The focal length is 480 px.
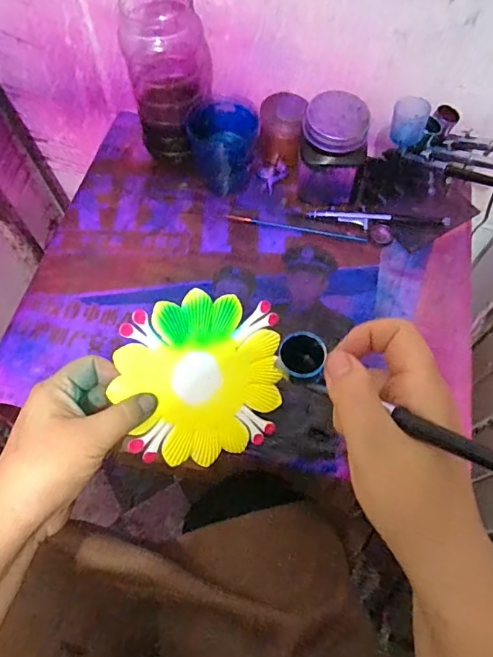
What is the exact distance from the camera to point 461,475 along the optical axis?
222 mm

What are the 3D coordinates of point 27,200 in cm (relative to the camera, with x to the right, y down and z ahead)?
(-34.9, -20.3, 74.5)

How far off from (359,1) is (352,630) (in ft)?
1.832

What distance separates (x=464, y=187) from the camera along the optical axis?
54.6 centimetres

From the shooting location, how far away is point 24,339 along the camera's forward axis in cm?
45.8

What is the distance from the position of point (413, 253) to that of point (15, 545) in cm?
43.4

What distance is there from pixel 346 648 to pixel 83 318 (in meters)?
0.377

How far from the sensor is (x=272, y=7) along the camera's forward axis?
446mm

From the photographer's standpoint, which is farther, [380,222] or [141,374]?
[380,222]

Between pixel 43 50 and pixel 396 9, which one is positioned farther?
pixel 43 50

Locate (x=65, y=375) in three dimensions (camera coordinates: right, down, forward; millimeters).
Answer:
(-119, 31, 311)

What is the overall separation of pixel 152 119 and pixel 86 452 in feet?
1.276

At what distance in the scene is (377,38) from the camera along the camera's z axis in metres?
0.453

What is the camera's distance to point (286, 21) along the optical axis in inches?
17.94

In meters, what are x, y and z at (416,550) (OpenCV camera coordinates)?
(0.077, 0.101, 0.220)

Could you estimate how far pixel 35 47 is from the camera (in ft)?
1.762

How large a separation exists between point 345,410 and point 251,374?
0.456ft

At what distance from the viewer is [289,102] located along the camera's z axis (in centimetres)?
50.3

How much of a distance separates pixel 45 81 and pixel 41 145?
124 mm

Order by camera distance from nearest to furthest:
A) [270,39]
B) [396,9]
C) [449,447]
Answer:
[449,447] → [396,9] → [270,39]

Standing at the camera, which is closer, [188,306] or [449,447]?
[449,447]

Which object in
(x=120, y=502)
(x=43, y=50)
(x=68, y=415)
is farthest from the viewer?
(x=120, y=502)

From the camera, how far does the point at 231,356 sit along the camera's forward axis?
35.5 centimetres
